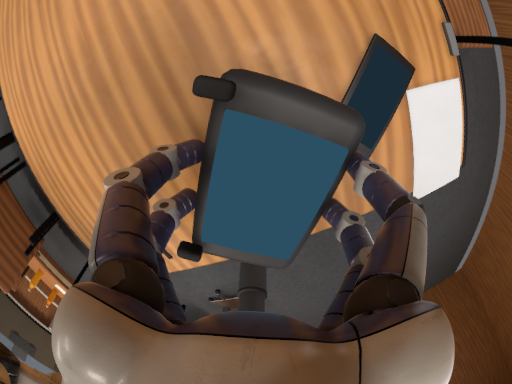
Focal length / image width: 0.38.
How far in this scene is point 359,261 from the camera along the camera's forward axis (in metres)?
0.130

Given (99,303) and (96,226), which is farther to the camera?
(96,226)

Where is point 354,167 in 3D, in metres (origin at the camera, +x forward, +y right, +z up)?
(0.160, 0.089, 0.022)

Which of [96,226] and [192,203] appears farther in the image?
[192,203]

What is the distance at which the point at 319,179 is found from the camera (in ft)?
0.551

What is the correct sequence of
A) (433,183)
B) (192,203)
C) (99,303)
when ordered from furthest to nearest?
(433,183) > (192,203) > (99,303)

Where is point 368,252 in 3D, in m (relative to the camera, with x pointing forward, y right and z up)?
(0.136, 0.093, -0.050)

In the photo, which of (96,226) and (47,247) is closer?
(96,226)

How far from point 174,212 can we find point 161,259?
2.34 inches

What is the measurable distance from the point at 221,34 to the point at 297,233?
0.312 m

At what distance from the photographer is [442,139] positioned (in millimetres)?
292

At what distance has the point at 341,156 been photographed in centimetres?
15.5

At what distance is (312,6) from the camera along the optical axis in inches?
7.89

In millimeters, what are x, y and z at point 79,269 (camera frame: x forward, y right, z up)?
(2126, -2986, -1311)

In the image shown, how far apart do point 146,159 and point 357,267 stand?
0.590 ft

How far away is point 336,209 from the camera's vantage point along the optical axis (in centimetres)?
19.3

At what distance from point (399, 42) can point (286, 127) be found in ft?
1.097

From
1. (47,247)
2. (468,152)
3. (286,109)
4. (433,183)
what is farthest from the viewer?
(47,247)

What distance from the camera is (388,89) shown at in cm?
25.4

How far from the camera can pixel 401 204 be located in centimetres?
9.8

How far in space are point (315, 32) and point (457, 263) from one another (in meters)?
4.158

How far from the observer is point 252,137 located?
0.494 ft

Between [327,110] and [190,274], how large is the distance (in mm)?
2006
